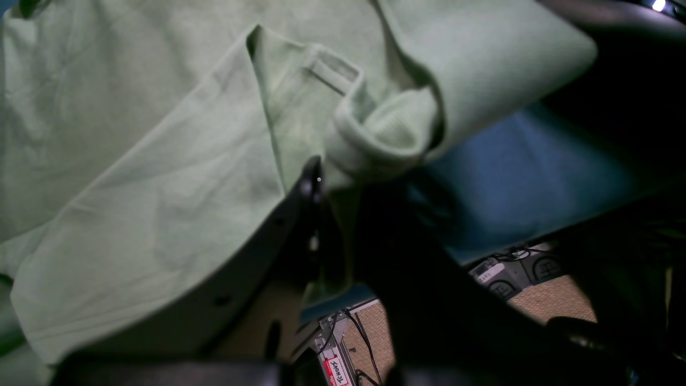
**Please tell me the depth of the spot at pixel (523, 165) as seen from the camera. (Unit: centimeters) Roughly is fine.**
13 centimeters

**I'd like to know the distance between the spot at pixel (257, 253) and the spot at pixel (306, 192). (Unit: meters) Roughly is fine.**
0.03 meters

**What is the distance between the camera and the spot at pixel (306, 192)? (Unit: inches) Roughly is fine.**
4 inches

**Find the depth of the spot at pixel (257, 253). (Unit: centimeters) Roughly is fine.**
7 centimeters

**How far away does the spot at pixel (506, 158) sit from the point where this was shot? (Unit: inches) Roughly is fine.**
5 inches

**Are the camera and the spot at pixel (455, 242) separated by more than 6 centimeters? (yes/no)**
yes

